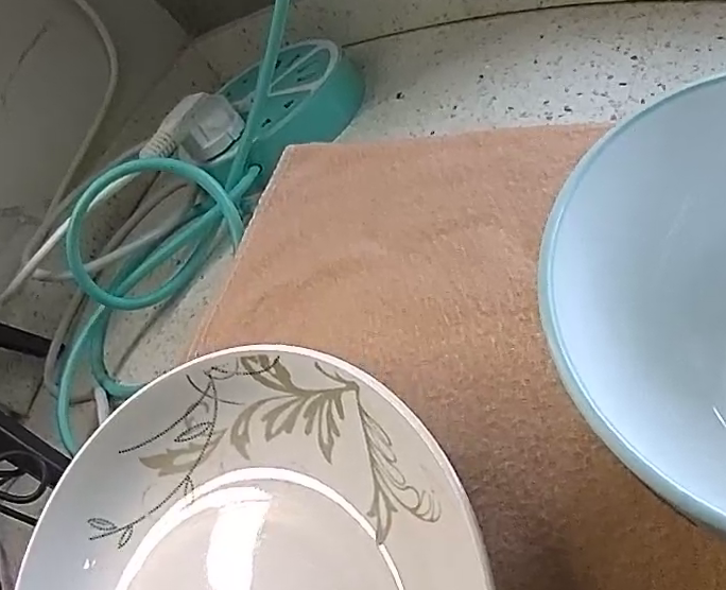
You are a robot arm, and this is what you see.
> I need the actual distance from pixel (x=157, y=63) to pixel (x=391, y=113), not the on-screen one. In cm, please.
about 23 centimeters
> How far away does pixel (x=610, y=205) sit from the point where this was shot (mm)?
about 122 millimeters
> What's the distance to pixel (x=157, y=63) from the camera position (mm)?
about 481 millimeters
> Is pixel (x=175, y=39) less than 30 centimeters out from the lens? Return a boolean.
false
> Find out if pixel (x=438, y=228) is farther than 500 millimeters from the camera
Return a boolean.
false
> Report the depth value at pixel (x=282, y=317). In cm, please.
about 23 centimeters
